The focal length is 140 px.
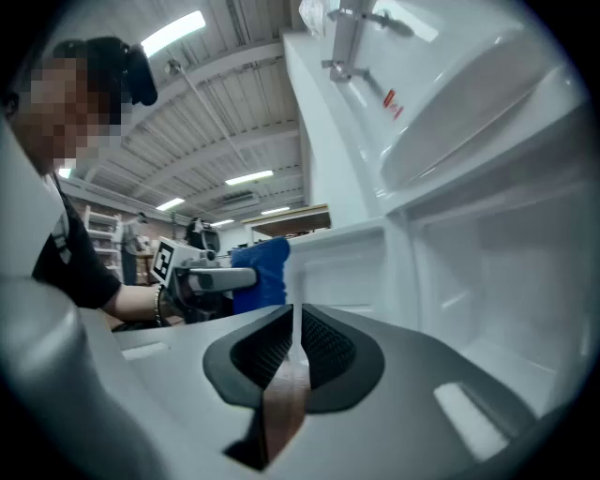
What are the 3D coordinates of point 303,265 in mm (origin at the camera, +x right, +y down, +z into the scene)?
(11, 66, 319)

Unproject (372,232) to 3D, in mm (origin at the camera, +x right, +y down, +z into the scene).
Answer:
(134, -6, 239)

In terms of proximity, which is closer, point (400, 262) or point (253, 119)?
point (400, 262)

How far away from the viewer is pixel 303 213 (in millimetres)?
1306

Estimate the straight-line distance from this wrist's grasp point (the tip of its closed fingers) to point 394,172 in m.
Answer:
0.183

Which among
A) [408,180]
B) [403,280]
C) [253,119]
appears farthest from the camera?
[253,119]

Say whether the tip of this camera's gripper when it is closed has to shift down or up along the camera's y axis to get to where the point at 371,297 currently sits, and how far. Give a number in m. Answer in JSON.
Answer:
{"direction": "down", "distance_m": 0.070}

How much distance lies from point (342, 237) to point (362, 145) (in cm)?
17.7

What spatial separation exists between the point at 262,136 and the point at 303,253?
3.157 meters

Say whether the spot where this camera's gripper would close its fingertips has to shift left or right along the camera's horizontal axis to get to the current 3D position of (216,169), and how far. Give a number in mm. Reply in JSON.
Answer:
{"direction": "left", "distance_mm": 2139}

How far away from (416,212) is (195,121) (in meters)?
3.428

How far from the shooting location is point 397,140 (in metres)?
0.106

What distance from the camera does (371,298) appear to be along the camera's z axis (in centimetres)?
25.4

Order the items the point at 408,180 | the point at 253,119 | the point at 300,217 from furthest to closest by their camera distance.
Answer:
the point at 253,119 > the point at 300,217 > the point at 408,180

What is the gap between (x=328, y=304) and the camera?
291 millimetres

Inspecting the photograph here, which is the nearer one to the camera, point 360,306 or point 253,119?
point 360,306

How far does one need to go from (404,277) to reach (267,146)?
11.742 feet

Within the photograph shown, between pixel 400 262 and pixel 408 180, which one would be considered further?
pixel 400 262

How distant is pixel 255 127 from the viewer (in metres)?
2.518

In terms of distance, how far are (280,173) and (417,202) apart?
164.38 inches

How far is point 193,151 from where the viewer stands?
255.2 centimetres

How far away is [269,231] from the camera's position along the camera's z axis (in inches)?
63.35

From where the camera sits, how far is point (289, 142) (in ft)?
9.608

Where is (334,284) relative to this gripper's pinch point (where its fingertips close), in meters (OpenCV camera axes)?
(0.084, 0.050, 0.184)

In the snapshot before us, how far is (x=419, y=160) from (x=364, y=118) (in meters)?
0.181

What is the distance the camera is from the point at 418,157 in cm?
10.3

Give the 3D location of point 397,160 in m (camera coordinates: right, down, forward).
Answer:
(0.109, -0.083, 0.127)
